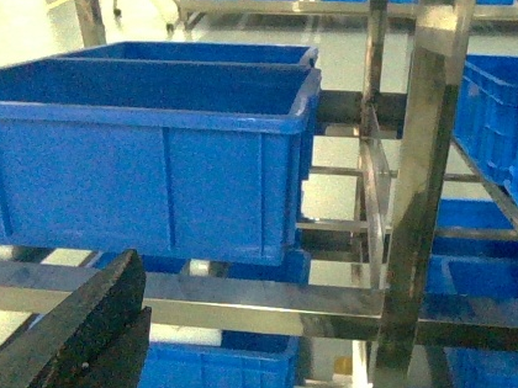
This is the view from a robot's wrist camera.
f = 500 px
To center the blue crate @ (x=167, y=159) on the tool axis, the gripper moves 153 mm to the left and 190 mm down.
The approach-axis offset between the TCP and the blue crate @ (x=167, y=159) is 359 mm.
